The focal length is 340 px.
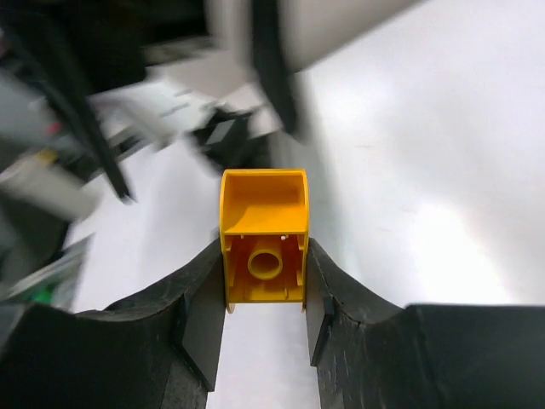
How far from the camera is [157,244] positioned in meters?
0.62

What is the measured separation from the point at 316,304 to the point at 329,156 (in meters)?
0.45

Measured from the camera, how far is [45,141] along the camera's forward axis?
2312mm

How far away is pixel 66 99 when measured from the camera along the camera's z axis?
136mm

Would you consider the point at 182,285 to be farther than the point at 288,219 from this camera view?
No

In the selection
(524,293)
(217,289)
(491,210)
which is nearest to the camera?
(217,289)

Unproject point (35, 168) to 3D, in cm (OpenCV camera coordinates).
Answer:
(-52.7, -7.3, 71.2)

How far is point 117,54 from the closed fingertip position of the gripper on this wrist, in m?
0.13

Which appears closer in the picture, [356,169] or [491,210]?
[491,210]

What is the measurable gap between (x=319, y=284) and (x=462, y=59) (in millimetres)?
515

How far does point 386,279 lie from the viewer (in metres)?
0.38

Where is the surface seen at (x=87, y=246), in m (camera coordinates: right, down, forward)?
(-0.440, 0.102, 0.757)

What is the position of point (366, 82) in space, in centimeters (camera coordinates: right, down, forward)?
(14.5, -20.1, 55.8)

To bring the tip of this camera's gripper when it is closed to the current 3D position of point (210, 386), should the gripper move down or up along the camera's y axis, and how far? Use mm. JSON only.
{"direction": "down", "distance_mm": 38}

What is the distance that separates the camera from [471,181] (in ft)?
1.26

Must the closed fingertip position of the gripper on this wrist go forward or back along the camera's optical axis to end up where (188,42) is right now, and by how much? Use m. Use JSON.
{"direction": "forward", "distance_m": 0.048}

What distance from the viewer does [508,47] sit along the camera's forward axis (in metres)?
0.45

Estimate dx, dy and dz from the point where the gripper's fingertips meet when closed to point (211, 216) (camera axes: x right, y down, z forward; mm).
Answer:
(-114, 7, 435)

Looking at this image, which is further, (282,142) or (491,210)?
(282,142)

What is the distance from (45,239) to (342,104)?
1.86 meters

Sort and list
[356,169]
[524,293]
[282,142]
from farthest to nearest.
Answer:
[282,142]
[356,169]
[524,293]

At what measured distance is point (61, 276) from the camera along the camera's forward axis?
2.445ft

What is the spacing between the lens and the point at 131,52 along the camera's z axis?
0.584ft

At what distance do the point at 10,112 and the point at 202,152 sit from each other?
2.38 m

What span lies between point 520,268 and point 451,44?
1.175 ft

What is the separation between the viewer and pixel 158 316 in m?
0.07

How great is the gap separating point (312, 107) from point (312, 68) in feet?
0.37
